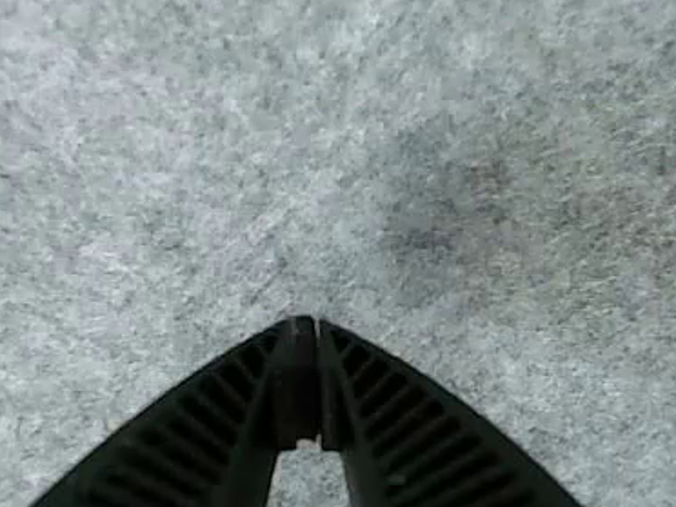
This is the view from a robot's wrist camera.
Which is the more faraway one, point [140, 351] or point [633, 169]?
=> Point [140, 351]
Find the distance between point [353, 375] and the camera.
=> 0.118 m
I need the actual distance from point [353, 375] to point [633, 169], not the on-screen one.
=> 0.059 m
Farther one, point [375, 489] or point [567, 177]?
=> Point [567, 177]
